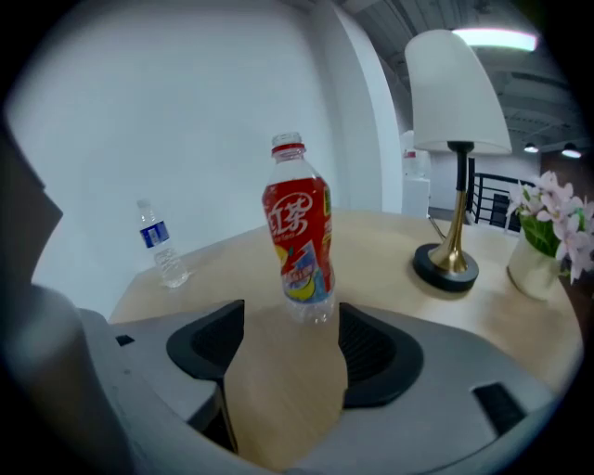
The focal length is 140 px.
Query: Which one is more in the foreground, the red-labelled bottle located at column 300, row 228 or the bench located at column 370, row 250?
Result: The red-labelled bottle
Query: Is it the case that the point at column 379, row 151 is closer to the camera than the point at column 177, row 150?
Result: Nope
Query: Checking: how far is the point at column 230, row 160 from my camera right now?
Result: 50 cm
